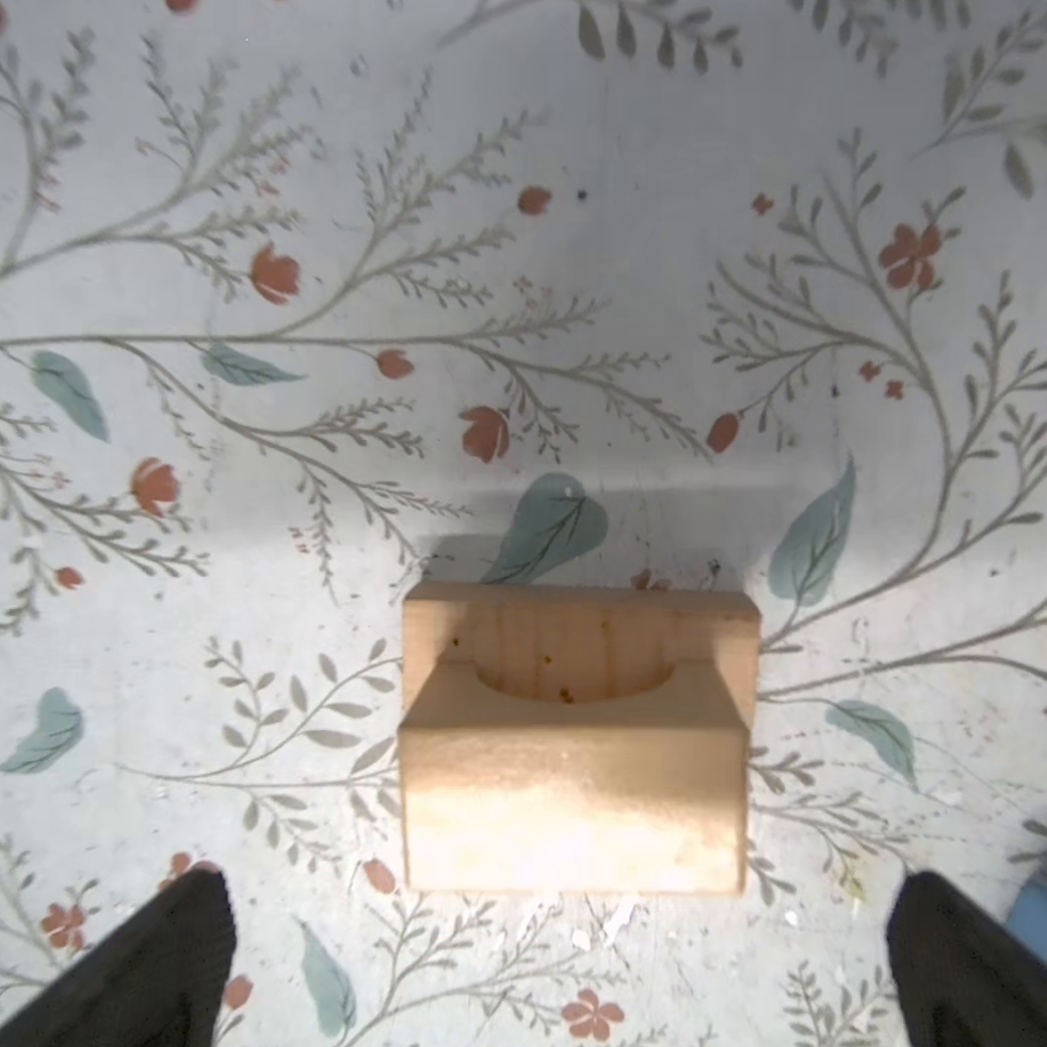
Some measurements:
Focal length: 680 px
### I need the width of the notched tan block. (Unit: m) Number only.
0.06

